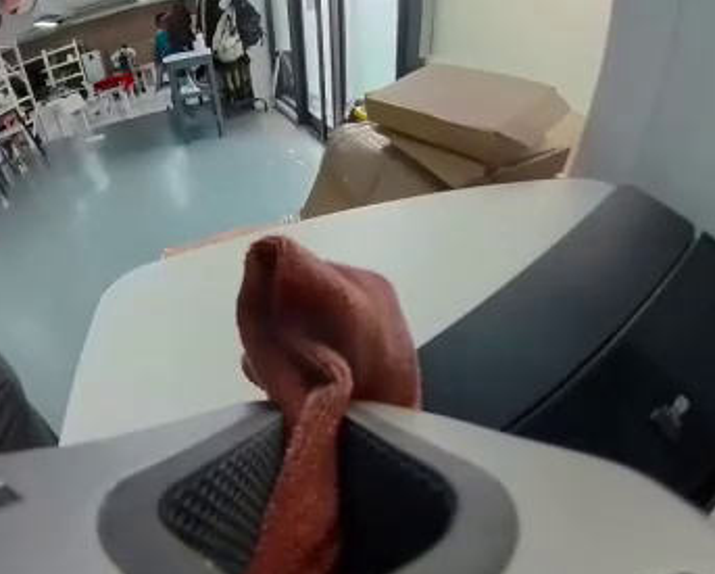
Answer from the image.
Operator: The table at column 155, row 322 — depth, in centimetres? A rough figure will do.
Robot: 18
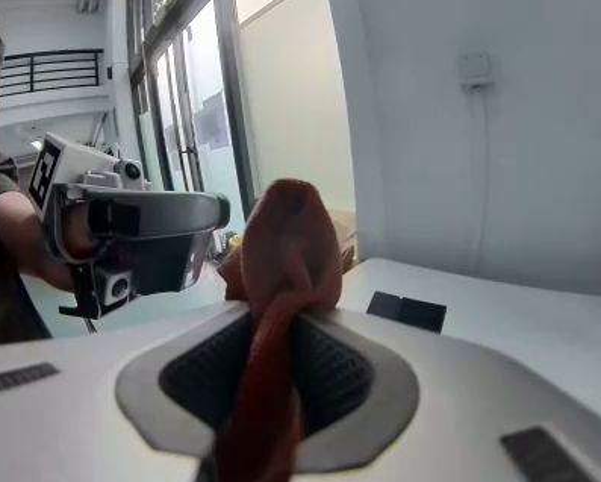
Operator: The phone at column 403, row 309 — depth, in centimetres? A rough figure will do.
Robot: 35
